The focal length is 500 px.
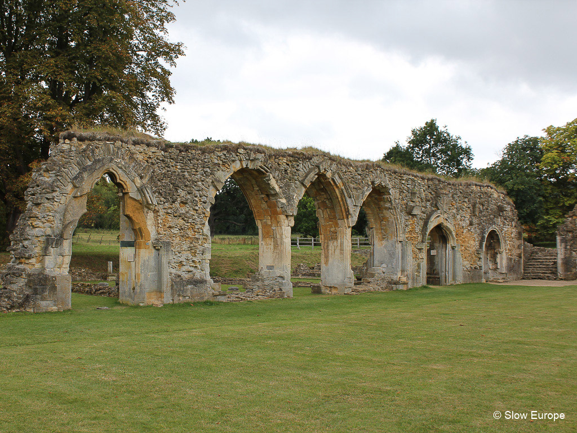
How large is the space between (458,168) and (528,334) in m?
40.6

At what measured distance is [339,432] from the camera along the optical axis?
162 inches

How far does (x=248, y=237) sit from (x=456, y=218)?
22.2m

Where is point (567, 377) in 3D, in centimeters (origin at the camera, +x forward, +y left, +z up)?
(571, -318, -184)

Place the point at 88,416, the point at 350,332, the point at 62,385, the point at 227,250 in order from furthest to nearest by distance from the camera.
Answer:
the point at 227,250, the point at 350,332, the point at 62,385, the point at 88,416

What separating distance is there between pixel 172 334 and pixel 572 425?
245 inches

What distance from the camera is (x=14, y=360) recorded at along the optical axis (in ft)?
21.0

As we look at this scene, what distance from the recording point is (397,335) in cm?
850

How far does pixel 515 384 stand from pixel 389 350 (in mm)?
2029

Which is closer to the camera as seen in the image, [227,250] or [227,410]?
[227,410]

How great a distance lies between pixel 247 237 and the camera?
39938 millimetres

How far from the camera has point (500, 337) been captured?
8195 millimetres

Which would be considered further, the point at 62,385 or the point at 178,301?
the point at 178,301

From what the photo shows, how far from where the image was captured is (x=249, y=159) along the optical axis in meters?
14.6

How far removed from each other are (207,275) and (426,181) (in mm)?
11189

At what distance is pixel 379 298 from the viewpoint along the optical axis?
15.5 metres

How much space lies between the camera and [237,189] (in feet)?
164

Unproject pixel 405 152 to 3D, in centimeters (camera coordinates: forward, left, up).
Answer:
(4688, -1102, 600)

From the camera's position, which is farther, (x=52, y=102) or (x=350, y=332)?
(x=52, y=102)

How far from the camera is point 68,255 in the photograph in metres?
11.4

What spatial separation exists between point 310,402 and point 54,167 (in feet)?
29.6

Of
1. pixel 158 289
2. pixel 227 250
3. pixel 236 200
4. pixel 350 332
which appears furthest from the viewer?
pixel 236 200

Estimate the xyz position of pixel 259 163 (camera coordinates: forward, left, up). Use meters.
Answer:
(14.87, 0.86, 1.57)
